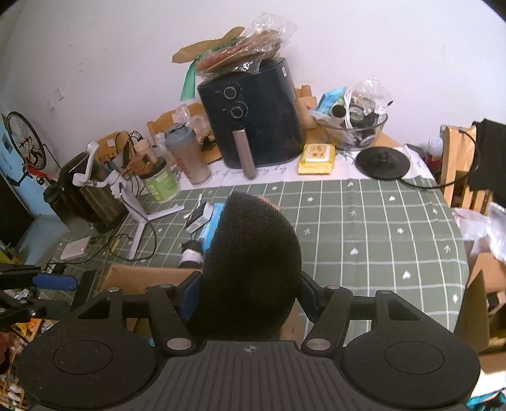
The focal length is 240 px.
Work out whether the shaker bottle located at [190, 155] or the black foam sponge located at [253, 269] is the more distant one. the shaker bottle
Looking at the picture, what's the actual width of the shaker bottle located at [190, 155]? 7.8 centimetres
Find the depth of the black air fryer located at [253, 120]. 56.8 centimetres
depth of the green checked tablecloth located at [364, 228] 42.9 centimetres
